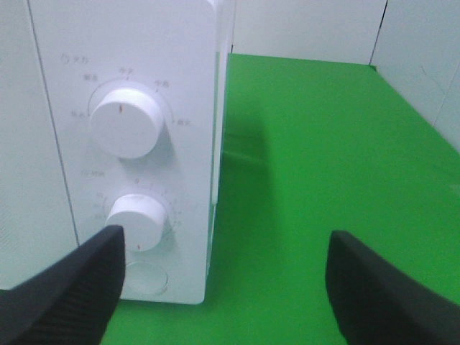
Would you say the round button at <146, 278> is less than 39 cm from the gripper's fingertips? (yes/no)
Yes.
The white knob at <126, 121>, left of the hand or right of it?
Going by the photo, left.
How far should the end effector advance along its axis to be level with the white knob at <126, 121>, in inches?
Looks like 3.5 in.
